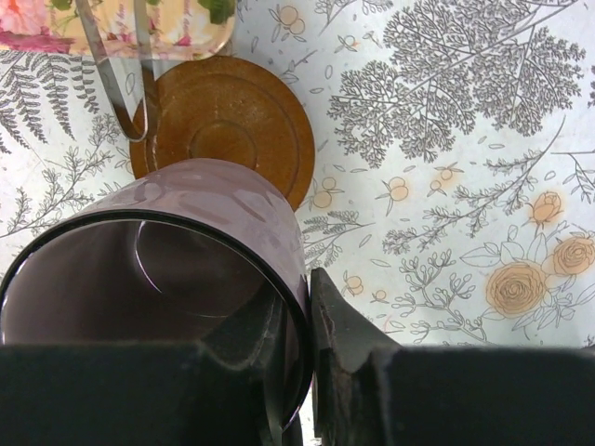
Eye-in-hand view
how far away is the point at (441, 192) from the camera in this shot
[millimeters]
248
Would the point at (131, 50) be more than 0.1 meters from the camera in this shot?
Yes
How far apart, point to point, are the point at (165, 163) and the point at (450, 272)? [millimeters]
193
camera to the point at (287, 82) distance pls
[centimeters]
23.4
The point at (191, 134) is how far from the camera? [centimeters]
23.5
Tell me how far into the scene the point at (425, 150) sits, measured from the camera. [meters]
0.241
